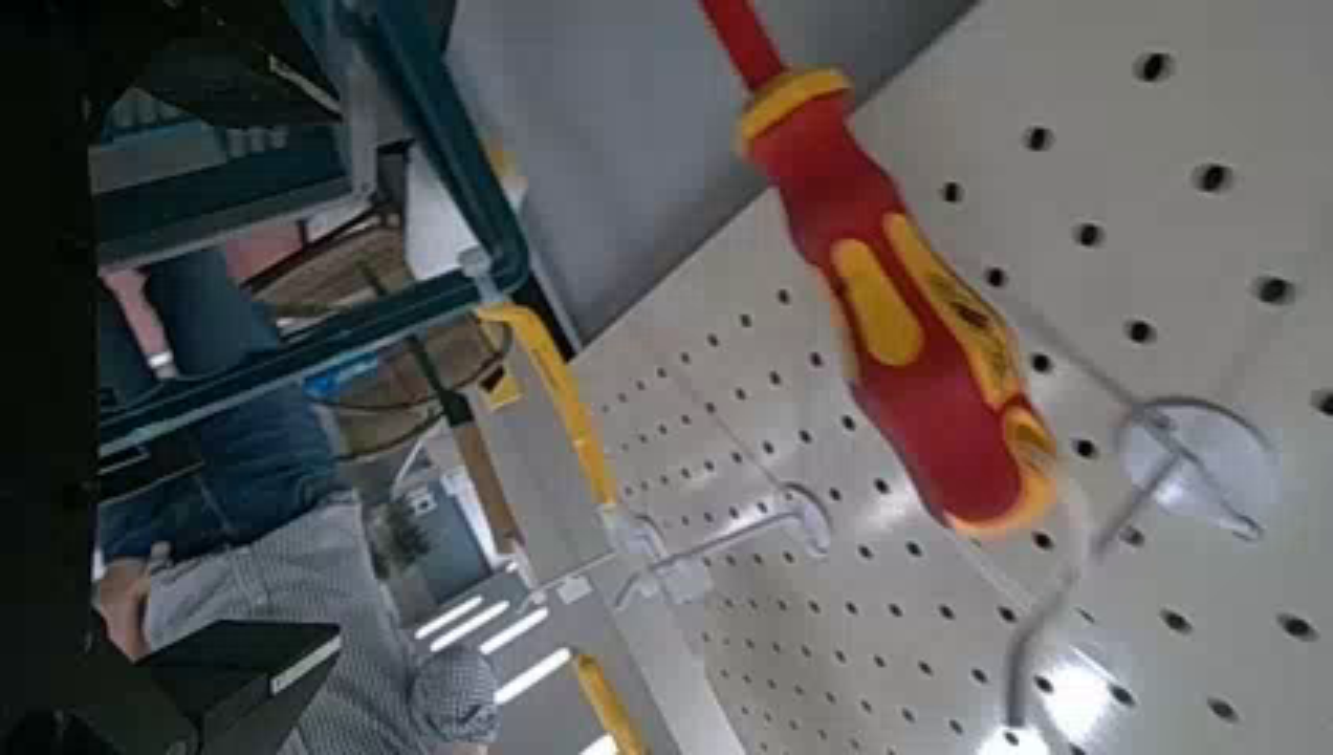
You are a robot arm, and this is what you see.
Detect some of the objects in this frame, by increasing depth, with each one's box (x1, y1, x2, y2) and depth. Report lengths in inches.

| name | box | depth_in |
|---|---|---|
| red and yellow screwdriver | [701, 0, 1056, 538] | 5.0 |
| white pegboard | [575, 0, 1333, 755] | 6.6 |
| metal pegboard hook | [1119, 400, 1280, 541] | 6.9 |
| metal pegboard hook | [613, 481, 830, 610] | 11.4 |

